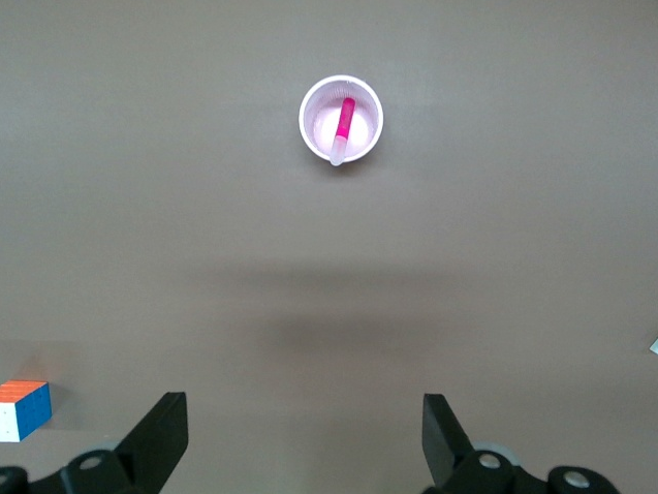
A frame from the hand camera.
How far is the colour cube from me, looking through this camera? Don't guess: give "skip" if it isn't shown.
~22.2 in
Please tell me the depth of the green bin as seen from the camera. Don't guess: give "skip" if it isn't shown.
skip
